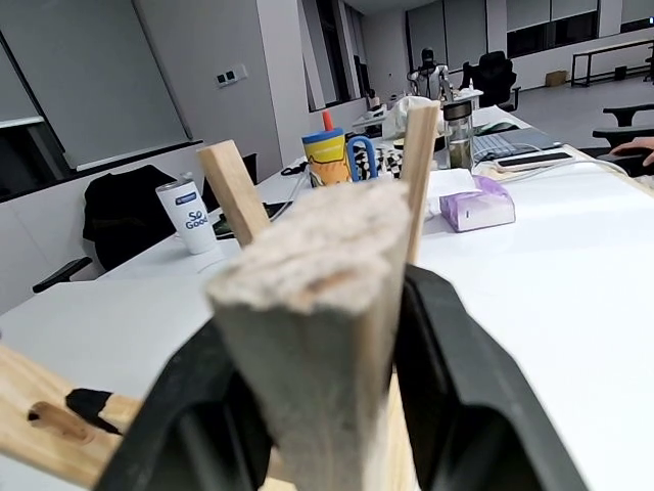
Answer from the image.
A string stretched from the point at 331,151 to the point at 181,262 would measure 0.45m.
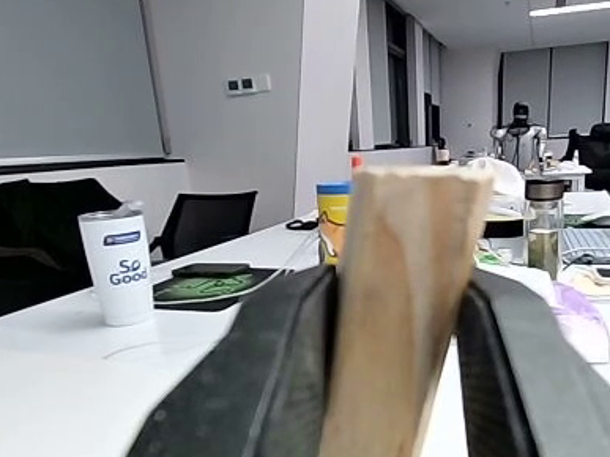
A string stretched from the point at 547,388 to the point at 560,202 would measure 0.79m.
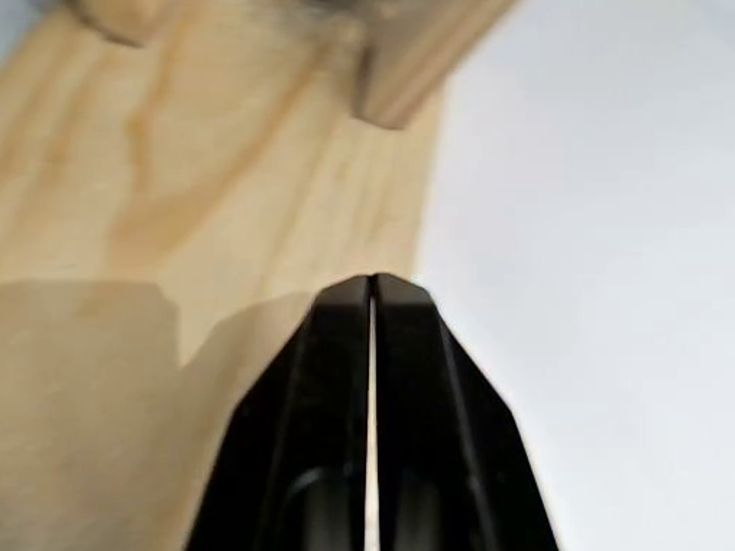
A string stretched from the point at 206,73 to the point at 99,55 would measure 0.04m.
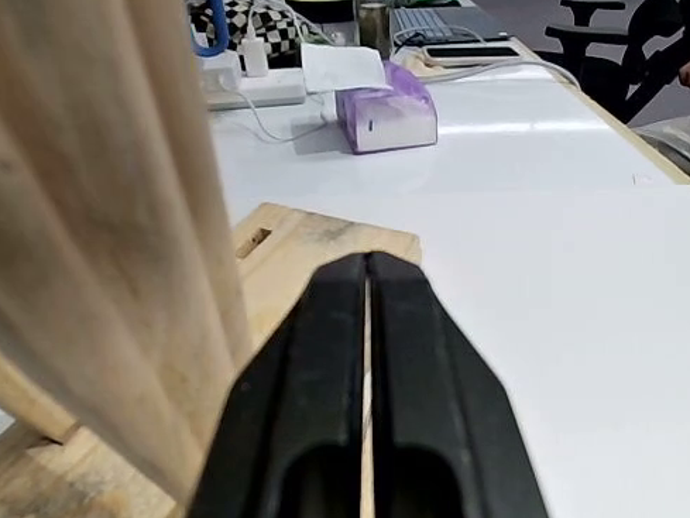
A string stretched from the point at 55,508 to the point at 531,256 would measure 0.30m.
